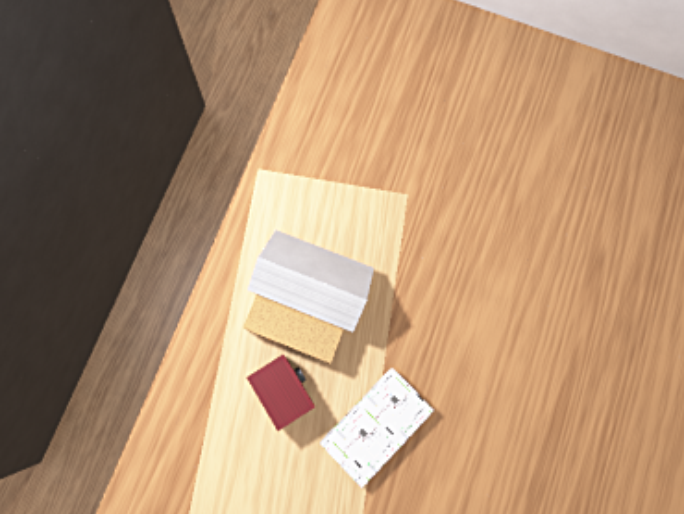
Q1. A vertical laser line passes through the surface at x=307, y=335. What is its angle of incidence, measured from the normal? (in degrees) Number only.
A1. 0

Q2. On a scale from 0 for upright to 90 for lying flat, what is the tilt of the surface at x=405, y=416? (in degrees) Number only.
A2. 90

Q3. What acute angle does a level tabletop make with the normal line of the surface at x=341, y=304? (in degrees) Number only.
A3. 52

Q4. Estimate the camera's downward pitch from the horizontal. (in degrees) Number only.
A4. 80

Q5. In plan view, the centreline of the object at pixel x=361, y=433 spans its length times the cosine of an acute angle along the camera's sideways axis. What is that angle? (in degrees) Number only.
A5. 45

